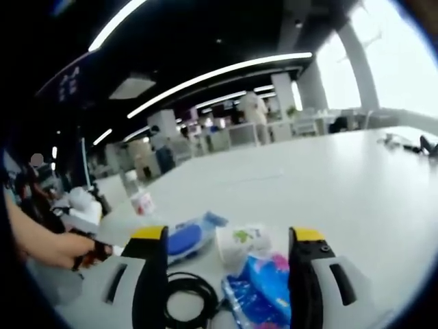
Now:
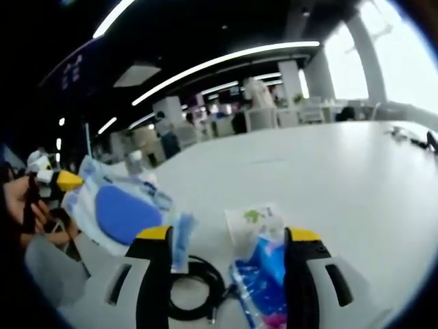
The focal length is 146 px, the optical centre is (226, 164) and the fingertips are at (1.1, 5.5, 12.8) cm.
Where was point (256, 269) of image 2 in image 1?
[246, 283]
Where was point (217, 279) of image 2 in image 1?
[211, 294]
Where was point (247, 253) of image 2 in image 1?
[237, 269]
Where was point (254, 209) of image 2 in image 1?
[244, 230]
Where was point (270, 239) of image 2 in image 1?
[258, 257]
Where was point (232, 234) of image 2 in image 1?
[222, 253]
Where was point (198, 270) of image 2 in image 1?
[193, 285]
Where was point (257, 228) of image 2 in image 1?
[245, 247]
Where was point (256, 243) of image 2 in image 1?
[246, 261]
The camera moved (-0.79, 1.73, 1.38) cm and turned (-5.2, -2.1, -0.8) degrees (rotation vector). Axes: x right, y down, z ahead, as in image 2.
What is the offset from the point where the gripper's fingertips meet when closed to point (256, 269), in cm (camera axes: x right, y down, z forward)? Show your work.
Match in image 1: (246, 283)
Lens distortion: too large to triangulate
Estimated depth ≈ 15.0 cm
Right of the camera ≈ 3.9 cm
Down from the camera ≈ 13.6 cm
Offset = (right, down, depth) − fingertips = (3.9, 13.6, 15.0) − (1.1, 5.5, 12.8) = (2.8, 8.1, 2.2) cm
Between the fingers? no
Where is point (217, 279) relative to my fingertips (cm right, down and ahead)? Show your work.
Match in image 1: (211, 294)
Lens distortion: too large to triangulate
Estimated depth ≈ 14.9 cm
Right of the camera ≈ -1.1 cm
Down from the camera ≈ 15.4 cm
Offset = (right, down, depth) − fingertips = (-1.1, 15.4, 14.9) − (1.1, 5.5, 12.8) = (-2.2, 9.9, 2.1) cm
Between the fingers? no
